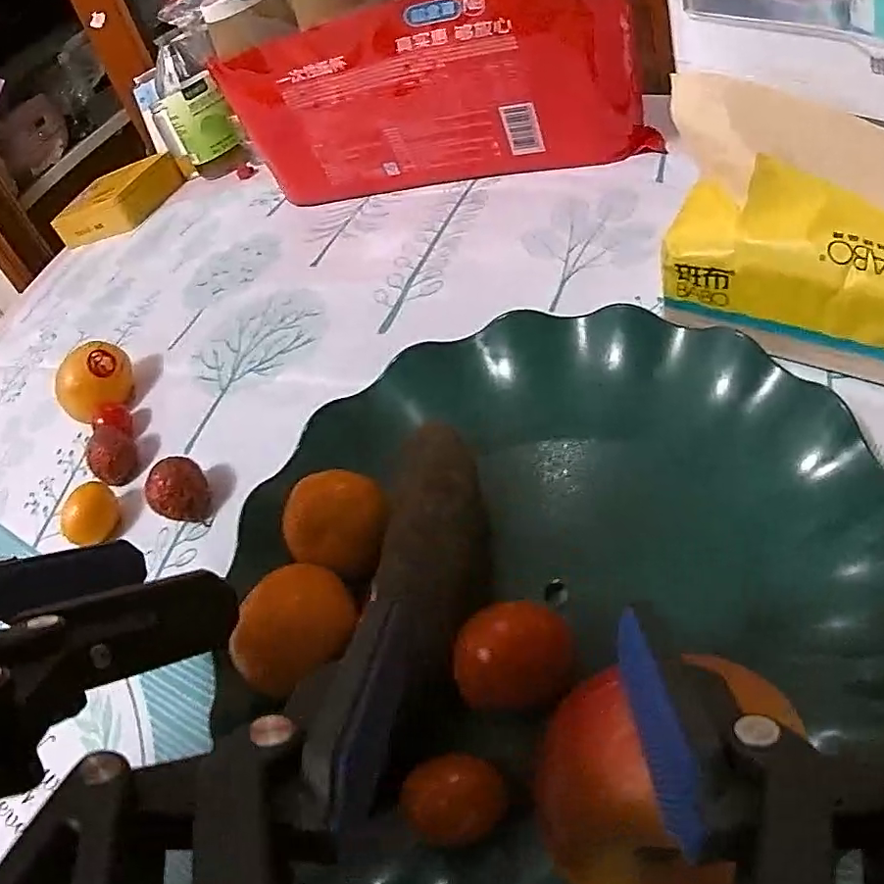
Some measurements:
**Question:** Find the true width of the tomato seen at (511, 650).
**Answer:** The breadth of the tomato seen at (511, 650) is about 3.4 cm.

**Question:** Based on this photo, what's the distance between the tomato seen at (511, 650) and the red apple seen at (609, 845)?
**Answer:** The tomato seen at (511, 650) and the red apple seen at (609, 845) are 6.1 cm apart.

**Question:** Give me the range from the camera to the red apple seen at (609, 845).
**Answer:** The red apple seen at (609, 845) appears at a camera distance of 10.9 cm.

